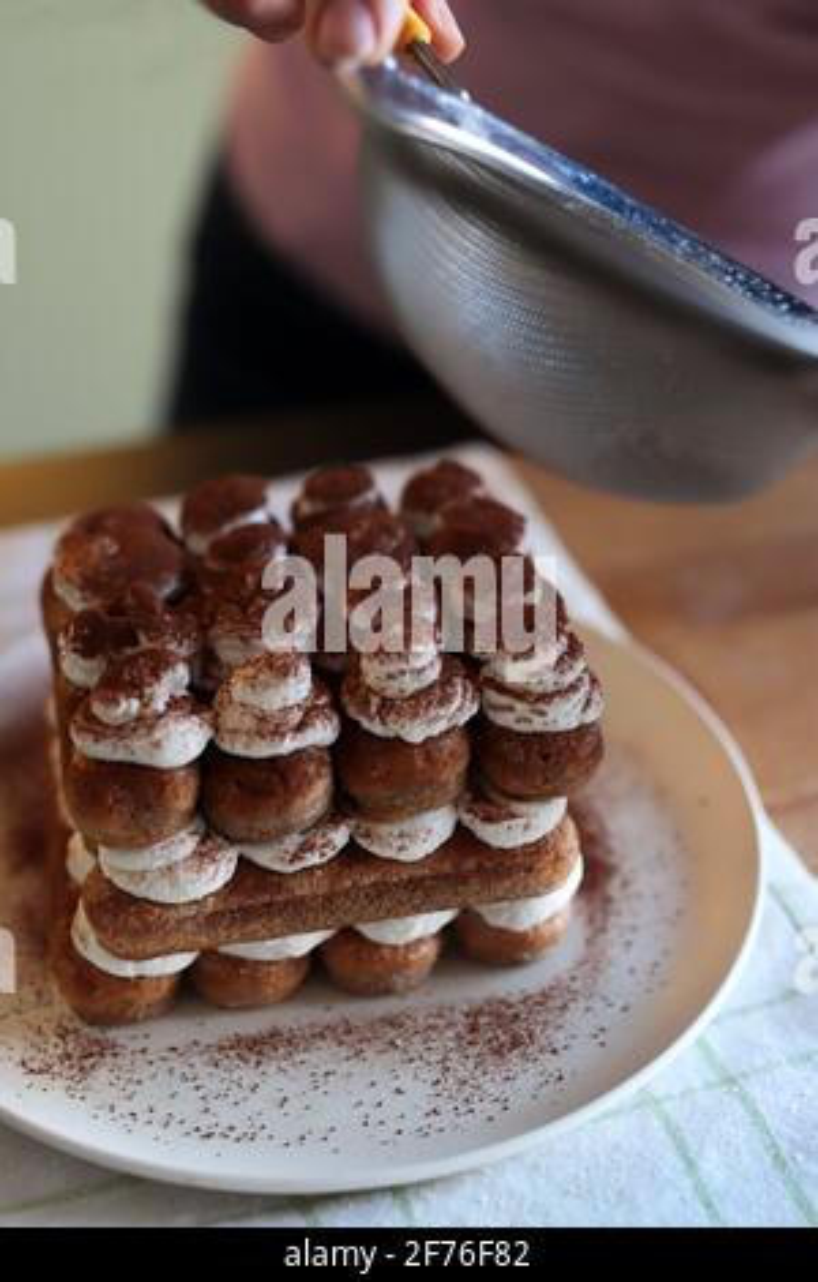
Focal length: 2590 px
how big is the white cream filling at column 148, row 740 lengthwise

3.1 cm

how big is the ladyfinger biscuit at column 328, row 896 lengthwise

11.5 cm

For my lab report, what is the width of the tiramisu cake at column 301, row 751?

12.9 cm

Could you estimate how far the white cream filling at column 148, row 740 is from the camera?

58.9 cm

Measure the ladyfinger biscuit at column 328, row 896 to the white cream filling at column 148, row 740, straight line.

6.3 cm

depth of the ladyfinger biscuit at column 328, row 896

62.0 cm

